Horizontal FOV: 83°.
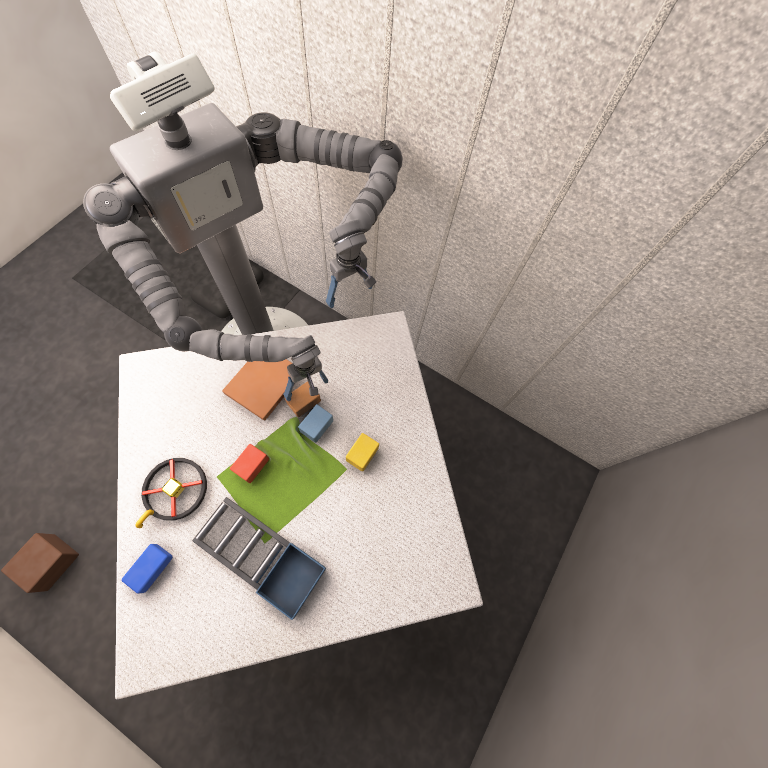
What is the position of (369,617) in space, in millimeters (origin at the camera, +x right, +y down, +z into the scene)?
(-43, 686, 1260)

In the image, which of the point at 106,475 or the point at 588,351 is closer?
the point at 588,351

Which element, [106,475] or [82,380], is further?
[82,380]

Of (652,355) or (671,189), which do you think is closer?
(671,189)

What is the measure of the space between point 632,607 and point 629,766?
17.11 inches

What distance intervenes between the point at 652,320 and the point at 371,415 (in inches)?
36.46

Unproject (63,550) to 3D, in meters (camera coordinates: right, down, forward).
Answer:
(-1.374, 0.714, 1.840)

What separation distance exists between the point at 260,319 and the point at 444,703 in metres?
1.819

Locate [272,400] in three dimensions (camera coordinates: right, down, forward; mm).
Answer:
(-380, 56, 1464)

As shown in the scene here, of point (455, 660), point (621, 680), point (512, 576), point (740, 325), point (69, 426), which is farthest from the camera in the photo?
point (69, 426)

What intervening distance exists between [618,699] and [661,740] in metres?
0.201

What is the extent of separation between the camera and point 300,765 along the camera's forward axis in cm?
168.7

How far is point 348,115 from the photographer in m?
1.320

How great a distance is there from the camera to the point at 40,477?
6.675 ft

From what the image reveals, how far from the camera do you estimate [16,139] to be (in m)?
2.187

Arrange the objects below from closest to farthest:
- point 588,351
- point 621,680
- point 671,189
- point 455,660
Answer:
point 671,189 → point 621,680 → point 588,351 → point 455,660

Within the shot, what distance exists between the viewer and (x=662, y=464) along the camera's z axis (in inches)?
66.23

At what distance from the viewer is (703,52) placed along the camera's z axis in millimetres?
770

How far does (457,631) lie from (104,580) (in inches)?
61.86

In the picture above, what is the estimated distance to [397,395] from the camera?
153.1 cm

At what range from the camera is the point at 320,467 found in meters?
1.411

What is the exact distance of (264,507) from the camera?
4.456ft

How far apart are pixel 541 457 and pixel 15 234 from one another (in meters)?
3.149
